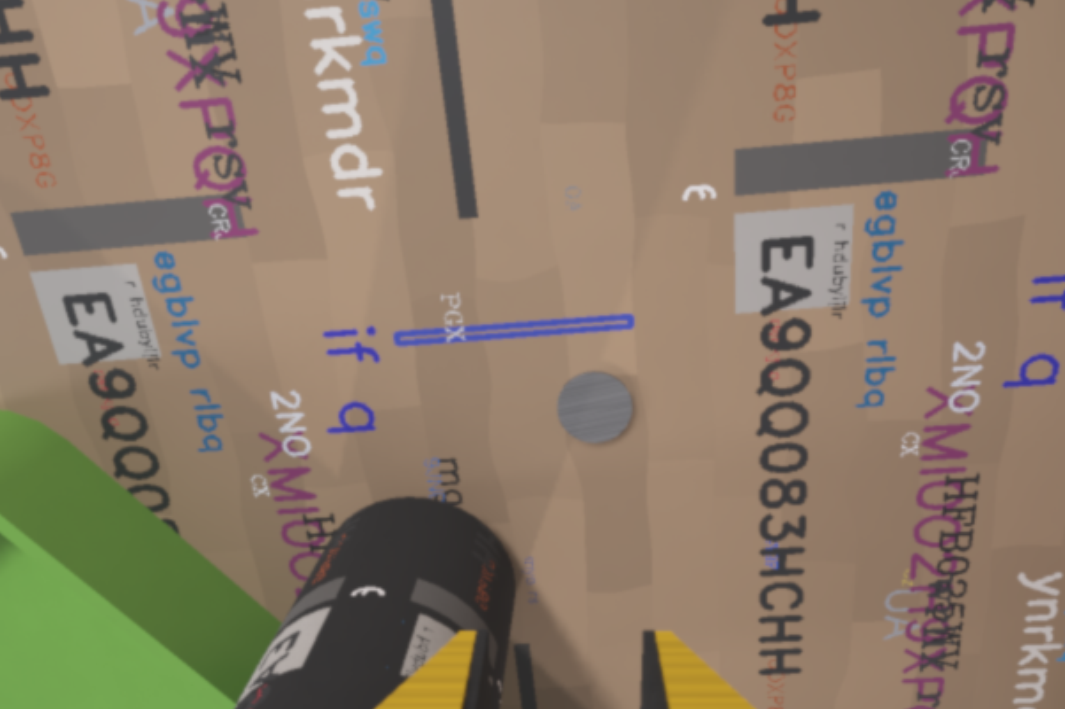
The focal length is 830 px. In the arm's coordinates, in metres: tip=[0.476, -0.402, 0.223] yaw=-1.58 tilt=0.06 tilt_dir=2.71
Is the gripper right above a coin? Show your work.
Coin: at (594, 406)
Where the gripper would land: (576, 378)
Error right in the image ≈ 0.005 m
Error up in the image ≈ -0.009 m
Image right, in the arm's axes = (cos(yaw), sin(yaw)) = (cos(-1.58), sin(-1.58)) = (-0.009, -1.000)
Image up, in the arm's axes = (-sin(yaw), cos(yaw)) = (1.000, -0.009)
Move = error right × image right + error up × image up = 0.005 × (-0.009, -1.000) + (-0.009) × (1.000, -0.009) = (-0.009, -0.005) m
Target = tip + move = (0.476, -0.402) + (-0.009, -0.005) = (0.467, -0.407) m
Length of the move = √((-0.009)² + (-0.005)²) = 0.010 m
Lined up (within 0.02 m)? 0.010 < 0.02, so yes
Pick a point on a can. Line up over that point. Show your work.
Can: at (358, 647)
Where the gripper would land: (576, 378)
Error right in the image ≈ -0.051 m
Error up in the image ≈ -0.039 m
Image right, in the arm's axes = (cos(yaw), sin(yaw)) = (cos(-1.58), sin(-1.58)) = (-0.009, -1.000)
Image up, in the arm's axes = (-sin(yaw), cos(yaw)) = (1.000, -0.009)
Move = error right × image right + error up × image up = -0.051 × (-0.009, -1.000) + (-0.039) × (1.000, -0.009) = (-0.039, 0.051) m
Target = tip + move = (0.476, -0.402) + (-0.039, 0.051) = (0.437, -0.351) m
Length of the move = √((-0.039)² + 0.051²) = 0.064 m
Already lined up (within 0.02 m)? 0.064 ≥ 0.02, so no
